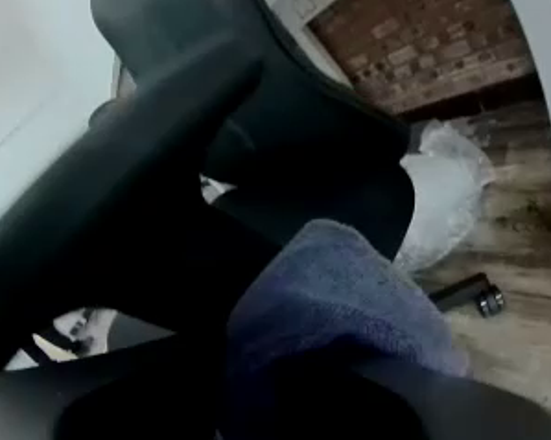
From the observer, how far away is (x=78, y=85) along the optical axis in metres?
2.460

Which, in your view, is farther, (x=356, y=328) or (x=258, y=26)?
(x=258, y=26)

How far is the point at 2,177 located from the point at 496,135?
412.8cm

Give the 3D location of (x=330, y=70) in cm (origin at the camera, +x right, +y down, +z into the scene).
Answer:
(23.1, -59.5, 102.7)

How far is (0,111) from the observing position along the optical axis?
221.2 centimetres

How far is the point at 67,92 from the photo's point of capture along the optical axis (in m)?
2.643

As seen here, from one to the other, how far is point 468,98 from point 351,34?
493 mm

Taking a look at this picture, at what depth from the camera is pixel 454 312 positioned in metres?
0.558

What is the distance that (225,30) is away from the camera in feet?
0.864

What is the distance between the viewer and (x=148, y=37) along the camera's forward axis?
1.273 feet

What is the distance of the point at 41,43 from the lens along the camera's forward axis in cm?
205.5

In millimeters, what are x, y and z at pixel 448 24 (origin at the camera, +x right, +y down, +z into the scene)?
(564, -603, 697)

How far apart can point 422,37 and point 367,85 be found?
0.310 meters

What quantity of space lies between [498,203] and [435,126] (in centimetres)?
27.0

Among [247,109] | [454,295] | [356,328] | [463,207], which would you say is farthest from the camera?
[463,207]

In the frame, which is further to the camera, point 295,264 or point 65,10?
point 65,10

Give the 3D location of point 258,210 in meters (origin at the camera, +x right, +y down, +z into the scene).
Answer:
(-0.026, -0.015, 0.447)

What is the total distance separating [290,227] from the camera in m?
0.347

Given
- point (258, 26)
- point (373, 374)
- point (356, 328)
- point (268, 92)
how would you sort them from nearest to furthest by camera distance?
1. point (373, 374)
2. point (356, 328)
3. point (258, 26)
4. point (268, 92)

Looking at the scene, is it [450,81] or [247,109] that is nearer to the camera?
[247,109]

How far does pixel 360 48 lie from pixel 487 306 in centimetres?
94.3

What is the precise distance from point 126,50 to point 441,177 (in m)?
0.843

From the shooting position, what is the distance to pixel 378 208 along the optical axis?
272mm
